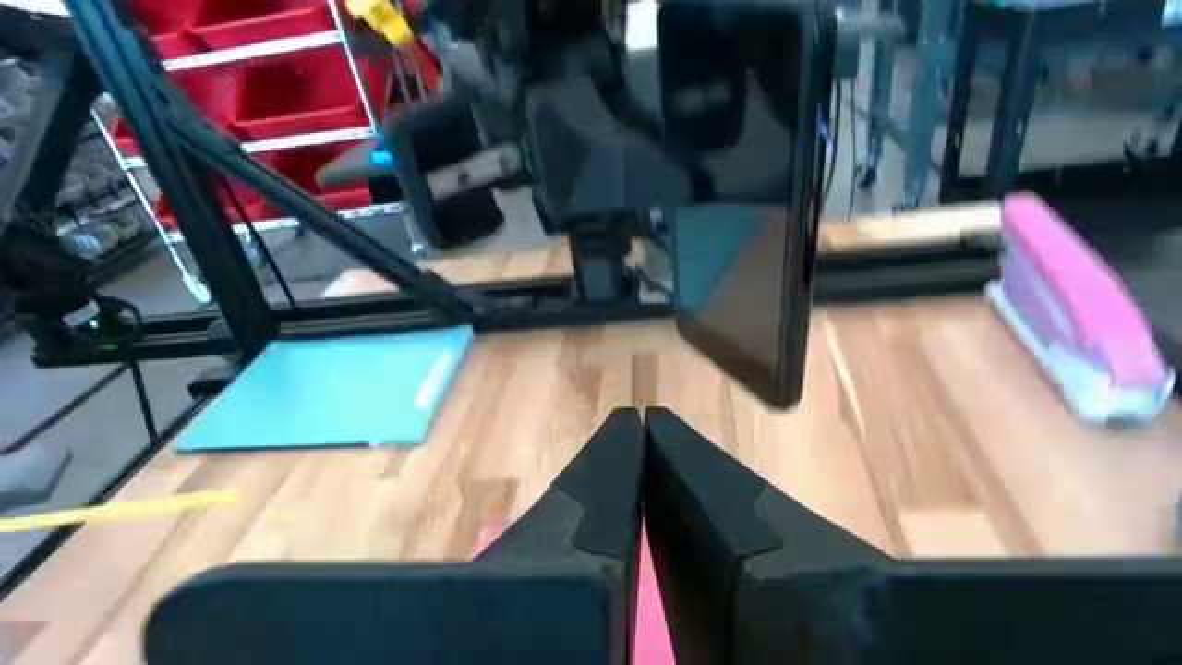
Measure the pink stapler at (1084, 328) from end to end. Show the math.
Physical span: about 17.2 cm
Endpoints: (1003, 222), (1152, 418)
Span in the image = sqrt((1152 - 1003)^2 + (418 - 222)^2) = 246 px
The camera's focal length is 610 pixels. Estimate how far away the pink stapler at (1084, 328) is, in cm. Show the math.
Depth = focal length * physical span / span in the image = 610 * 17.2 / 246 = 42.7 cm
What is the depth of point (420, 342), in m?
0.585
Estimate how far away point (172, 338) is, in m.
0.680
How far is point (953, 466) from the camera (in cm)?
35.6
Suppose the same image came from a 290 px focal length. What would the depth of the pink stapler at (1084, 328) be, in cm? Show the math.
Depth = focal length * physical span / span in the image = 290 * 17.2 / 246 = 20.3 cm
